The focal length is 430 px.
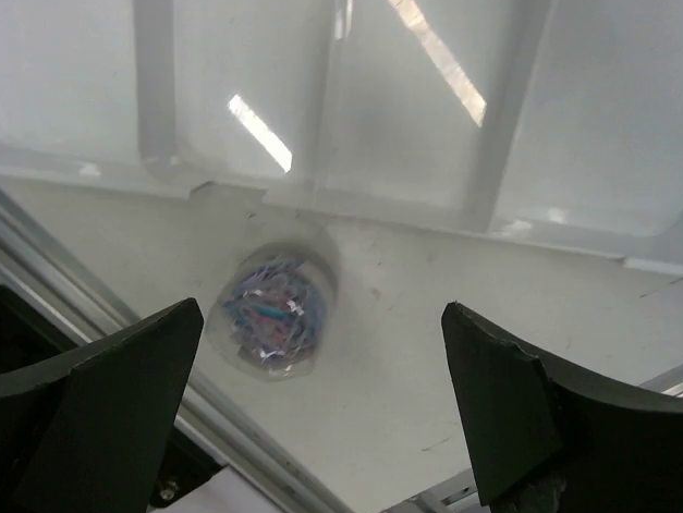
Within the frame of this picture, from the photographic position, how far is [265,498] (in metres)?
0.324

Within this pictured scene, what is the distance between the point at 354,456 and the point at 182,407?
129 millimetres

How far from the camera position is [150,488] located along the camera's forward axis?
0.110 m

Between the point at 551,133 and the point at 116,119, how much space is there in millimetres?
220

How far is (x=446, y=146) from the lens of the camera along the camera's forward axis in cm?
21.1

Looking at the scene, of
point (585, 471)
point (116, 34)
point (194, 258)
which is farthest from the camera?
point (194, 258)

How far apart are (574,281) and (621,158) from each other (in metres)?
0.069

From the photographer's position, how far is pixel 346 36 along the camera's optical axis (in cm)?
19.7

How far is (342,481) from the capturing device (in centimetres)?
31.4

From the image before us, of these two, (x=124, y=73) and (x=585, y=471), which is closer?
(x=585, y=471)

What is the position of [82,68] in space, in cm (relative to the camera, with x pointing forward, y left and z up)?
(21.4, 13.1, 9.5)

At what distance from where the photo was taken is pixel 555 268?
0.234 m

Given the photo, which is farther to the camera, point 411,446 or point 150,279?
point 411,446

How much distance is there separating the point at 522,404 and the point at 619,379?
222mm

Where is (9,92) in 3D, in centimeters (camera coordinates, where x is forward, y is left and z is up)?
(22.2, 17.5, 8.6)

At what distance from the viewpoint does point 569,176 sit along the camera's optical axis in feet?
0.690

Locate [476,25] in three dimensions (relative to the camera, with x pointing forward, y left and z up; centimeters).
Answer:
(19.0, -6.0, 10.3)

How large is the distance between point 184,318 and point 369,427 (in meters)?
0.198

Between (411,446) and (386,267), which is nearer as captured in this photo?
(386,267)

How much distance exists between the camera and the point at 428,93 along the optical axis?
0.665 ft

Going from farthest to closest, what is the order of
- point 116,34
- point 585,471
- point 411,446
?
point 411,446 > point 116,34 > point 585,471

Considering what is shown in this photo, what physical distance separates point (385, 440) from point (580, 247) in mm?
185

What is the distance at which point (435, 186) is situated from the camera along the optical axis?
21.9 centimetres
